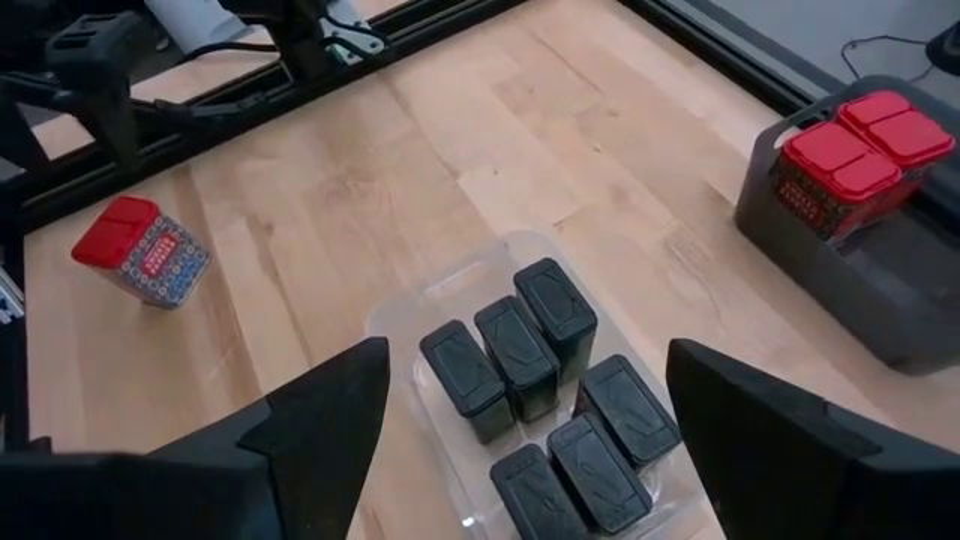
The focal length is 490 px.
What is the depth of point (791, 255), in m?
0.367
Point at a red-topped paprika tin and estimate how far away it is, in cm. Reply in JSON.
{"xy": [135, 246], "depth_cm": 38.5}
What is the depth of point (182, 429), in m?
0.379
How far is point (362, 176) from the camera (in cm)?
49.5
